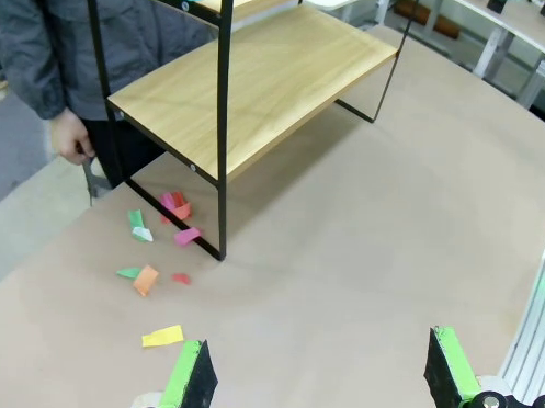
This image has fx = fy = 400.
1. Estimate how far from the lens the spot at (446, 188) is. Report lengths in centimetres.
Looks like 64.4 centimetres.
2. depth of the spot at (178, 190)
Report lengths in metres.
It's 0.585 metres away.
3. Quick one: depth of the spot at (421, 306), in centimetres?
Roughly 50.3 centimetres from the viewpoint.
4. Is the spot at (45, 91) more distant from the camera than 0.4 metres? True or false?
True.
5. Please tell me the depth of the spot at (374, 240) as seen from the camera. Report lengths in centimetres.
The spot at (374, 240) sits about 56.2 centimetres away.
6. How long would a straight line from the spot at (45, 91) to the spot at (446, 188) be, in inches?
Looks like 28.0 inches.
